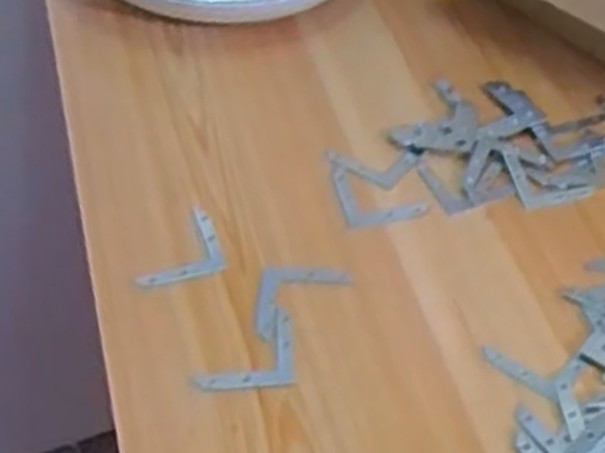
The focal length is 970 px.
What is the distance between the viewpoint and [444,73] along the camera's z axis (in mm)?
562

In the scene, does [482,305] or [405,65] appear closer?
[482,305]

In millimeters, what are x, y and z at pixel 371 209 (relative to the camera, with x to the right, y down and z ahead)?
(36, -9, 490)

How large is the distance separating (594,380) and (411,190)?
0.143 metres

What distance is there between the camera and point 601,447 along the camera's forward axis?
380 mm

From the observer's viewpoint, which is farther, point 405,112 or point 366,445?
point 405,112

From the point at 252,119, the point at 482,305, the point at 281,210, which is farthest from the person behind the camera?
the point at 252,119

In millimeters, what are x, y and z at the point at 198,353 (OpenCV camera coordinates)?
(-43, 55, 430)

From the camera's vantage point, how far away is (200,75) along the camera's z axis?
1.884 feet

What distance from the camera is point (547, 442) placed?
15.16 inches

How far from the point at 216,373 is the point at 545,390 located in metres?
0.140

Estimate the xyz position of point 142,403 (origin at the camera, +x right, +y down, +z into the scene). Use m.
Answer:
(-0.064, 0.073, 0.412)

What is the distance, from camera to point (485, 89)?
21.87 inches

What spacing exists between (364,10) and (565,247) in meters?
0.229

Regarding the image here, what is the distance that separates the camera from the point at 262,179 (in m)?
0.507

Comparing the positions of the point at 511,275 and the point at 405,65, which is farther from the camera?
the point at 405,65

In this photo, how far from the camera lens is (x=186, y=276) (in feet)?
1.509

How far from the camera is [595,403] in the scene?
15.72 inches

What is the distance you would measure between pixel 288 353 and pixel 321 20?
26.1cm

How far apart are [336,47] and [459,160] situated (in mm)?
122

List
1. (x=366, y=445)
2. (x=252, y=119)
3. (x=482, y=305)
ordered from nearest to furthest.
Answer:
(x=366, y=445) < (x=482, y=305) < (x=252, y=119)

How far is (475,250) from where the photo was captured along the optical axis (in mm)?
467

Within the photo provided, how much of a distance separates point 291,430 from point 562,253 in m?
0.161
